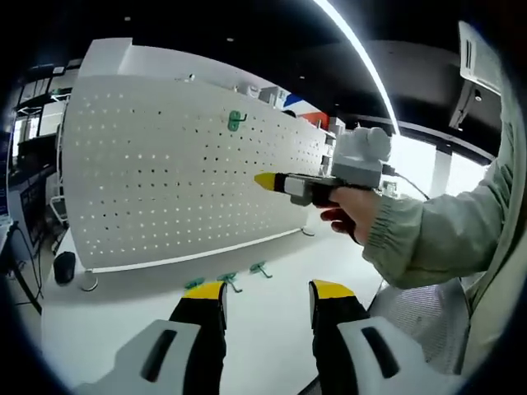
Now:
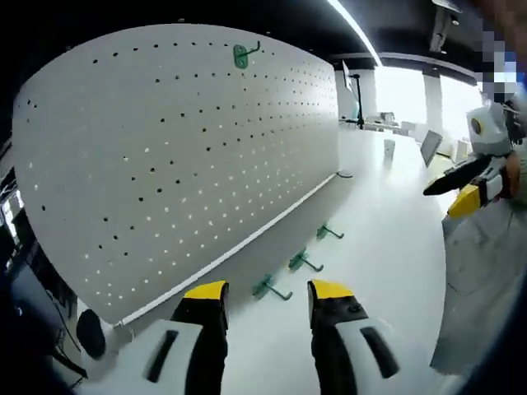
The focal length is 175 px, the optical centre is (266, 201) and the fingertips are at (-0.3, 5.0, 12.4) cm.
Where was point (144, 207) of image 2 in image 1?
[140, 205]
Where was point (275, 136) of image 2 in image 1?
[251, 188]
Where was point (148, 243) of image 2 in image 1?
[135, 228]
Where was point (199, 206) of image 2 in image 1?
[174, 218]
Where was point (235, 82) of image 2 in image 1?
[225, 141]
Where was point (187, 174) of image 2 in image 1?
[172, 195]
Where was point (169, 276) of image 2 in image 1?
[139, 254]
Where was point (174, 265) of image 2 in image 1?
[145, 248]
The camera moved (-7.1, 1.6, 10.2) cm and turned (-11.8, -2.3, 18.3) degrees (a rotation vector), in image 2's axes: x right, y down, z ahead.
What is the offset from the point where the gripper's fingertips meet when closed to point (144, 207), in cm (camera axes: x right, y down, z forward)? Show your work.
Same point in image 1: (140, 205)
Lens distortion: too large to triangulate
Depth: about 16.7 cm
Right of the camera: about -14.2 cm
Down from the camera: about 0.8 cm
Offset = (right, down, depth) - fingertips = (-14.2, 0.8, 16.7) - (-0.3, 5.0, 12.4) = (-13.9, -4.2, 4.3) cm
Would the fingertips close on that exact spot? no
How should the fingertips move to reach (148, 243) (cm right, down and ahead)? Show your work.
Same point in image 1: (135, 228)
Lens distortion: too large to triangulate
Depth: about 17.7 cm
Right of the camera: about -14.7 cm
Down from the camera: about 5.3 cm
Offset = (right, down, depth) - fingertips = (-14.7, 5.3, 17.7) - (-0.3, 5.0, 12.4) = (-14.4, 0.3, 5.3) cm
Would the fingertips close on that exact spot? no
